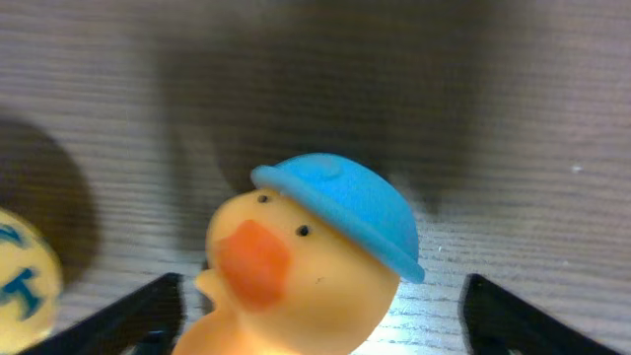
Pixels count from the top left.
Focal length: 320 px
**Question:** How far apart sideways are the gripper tips and the yellow ball, and in what direction, in cm?
**Answer:** 8.5 left

**Question:** What's the camera's distance to the yellow ball, in cm? Just the number.
**Answer:** 9.5

**Question:** My hand camera: how far up or down to the yellow ball from my aim, in cm?
**Answer:** 0.3 up

